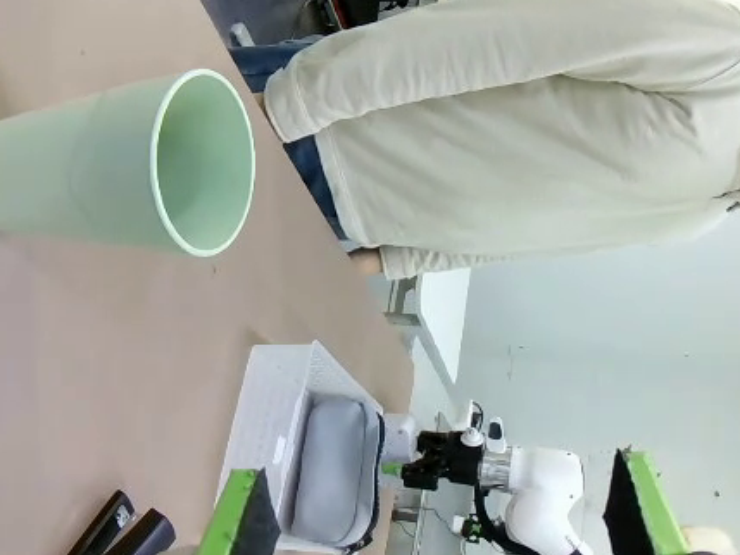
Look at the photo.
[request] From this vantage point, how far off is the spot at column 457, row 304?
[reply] 183.1 cm
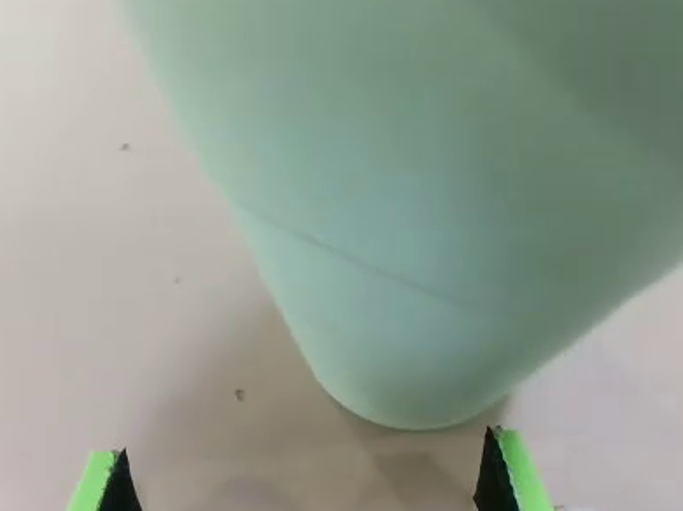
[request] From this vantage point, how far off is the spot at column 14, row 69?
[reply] 22.7 cm
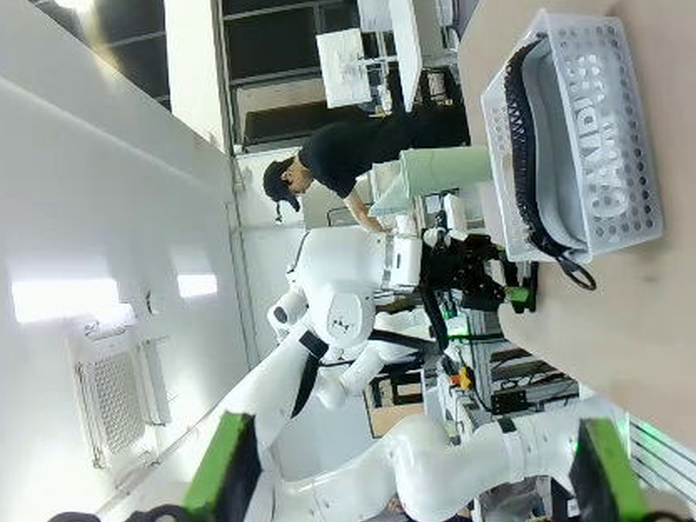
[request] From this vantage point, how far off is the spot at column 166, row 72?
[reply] 547.1 cm
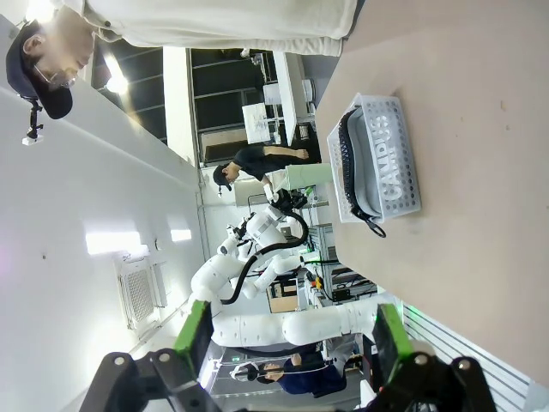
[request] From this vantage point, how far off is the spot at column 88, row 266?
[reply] 279.8 cm
